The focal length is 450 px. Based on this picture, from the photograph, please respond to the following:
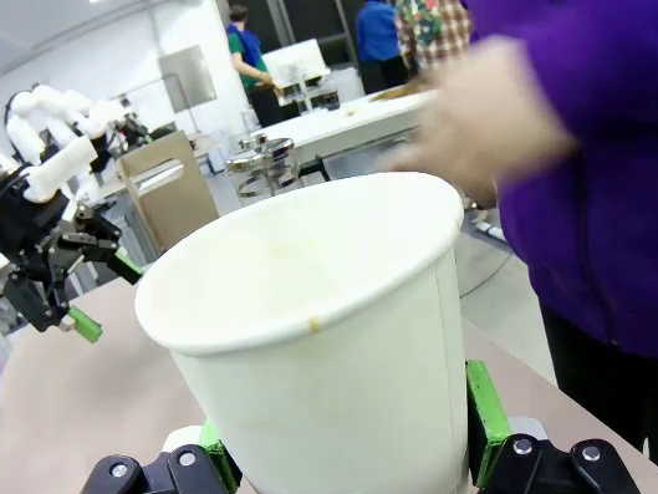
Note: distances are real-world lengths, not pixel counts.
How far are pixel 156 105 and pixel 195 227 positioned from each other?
585.7 cm

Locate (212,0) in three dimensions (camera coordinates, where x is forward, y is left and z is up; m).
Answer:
(5.578, 1.617, 3.454)

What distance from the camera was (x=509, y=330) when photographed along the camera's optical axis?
167.0 cm

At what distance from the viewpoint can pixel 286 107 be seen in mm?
4718

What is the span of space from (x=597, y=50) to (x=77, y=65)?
647.5 centimetres

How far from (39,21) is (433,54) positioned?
170.64 inches

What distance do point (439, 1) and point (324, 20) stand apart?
4.570 meters

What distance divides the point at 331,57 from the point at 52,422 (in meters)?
6.589

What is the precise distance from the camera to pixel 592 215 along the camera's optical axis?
308 mm

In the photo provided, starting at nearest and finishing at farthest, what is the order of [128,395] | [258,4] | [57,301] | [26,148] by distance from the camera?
[57,301], [128,395], [26,148], [258,4]

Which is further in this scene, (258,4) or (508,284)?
(258,4)

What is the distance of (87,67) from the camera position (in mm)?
5178

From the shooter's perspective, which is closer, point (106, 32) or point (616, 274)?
point (616, 274)

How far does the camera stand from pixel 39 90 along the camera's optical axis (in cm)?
171.9

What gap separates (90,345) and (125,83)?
19.325ft

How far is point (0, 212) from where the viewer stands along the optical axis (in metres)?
0.349

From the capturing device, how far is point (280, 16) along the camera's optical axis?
232.38 inches

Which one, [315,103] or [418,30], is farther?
[315,103]

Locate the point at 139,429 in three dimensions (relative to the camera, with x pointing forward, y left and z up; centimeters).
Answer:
(39.3, 18.5, -17.7)

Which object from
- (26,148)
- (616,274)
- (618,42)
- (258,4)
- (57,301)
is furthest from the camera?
(258,4)

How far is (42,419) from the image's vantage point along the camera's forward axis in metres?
0.444

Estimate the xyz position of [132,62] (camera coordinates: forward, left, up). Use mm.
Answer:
(5401, 2629, 2505)

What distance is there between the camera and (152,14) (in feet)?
17.453
